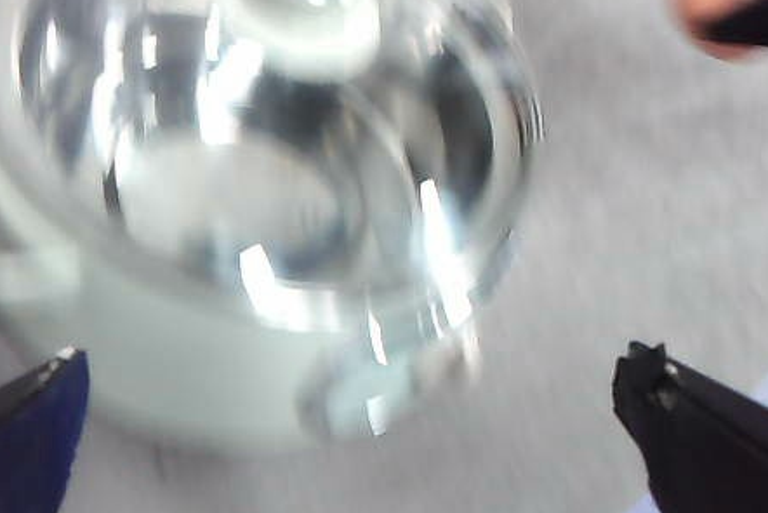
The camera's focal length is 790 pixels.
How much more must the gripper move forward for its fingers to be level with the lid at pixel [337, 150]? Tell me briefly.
Close to 32.6cm.
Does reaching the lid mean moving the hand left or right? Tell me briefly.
left
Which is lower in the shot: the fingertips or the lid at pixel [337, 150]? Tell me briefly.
The fingertips are lower in the shot.
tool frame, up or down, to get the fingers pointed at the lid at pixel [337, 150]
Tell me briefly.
Shift down.
